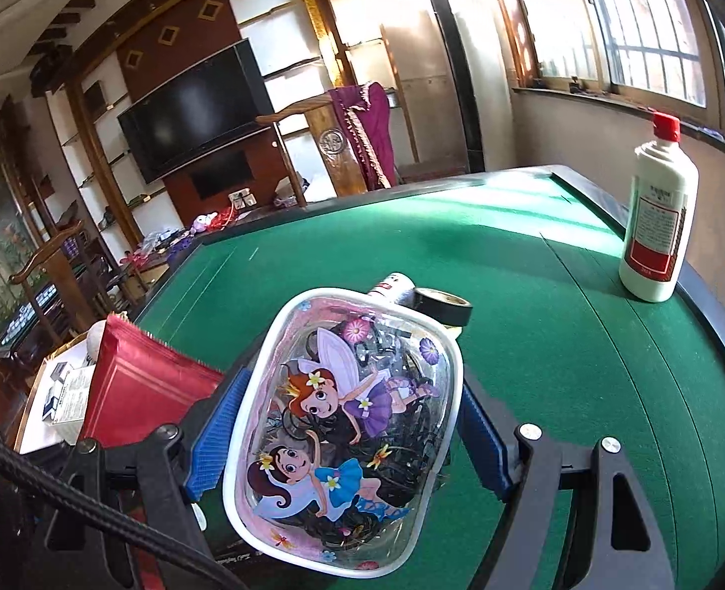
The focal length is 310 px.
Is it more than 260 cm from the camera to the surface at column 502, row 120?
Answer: No
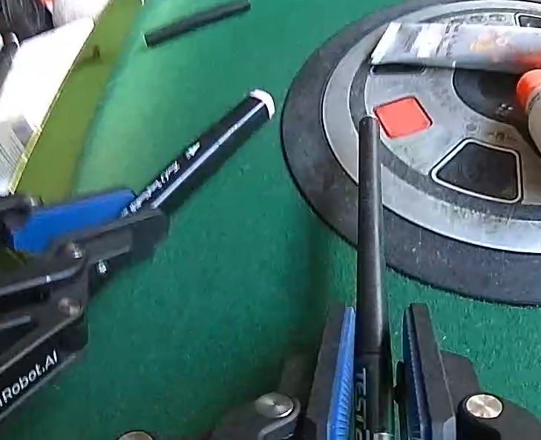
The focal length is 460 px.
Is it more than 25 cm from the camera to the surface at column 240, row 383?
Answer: No
